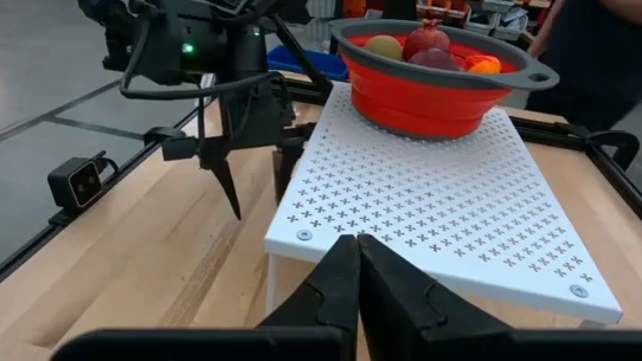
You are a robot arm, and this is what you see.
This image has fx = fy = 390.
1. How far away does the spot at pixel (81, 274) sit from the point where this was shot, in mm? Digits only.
368
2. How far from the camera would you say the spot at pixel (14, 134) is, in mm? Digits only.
2234
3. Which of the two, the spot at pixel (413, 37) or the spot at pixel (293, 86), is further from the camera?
spot at pixel (293, 86)
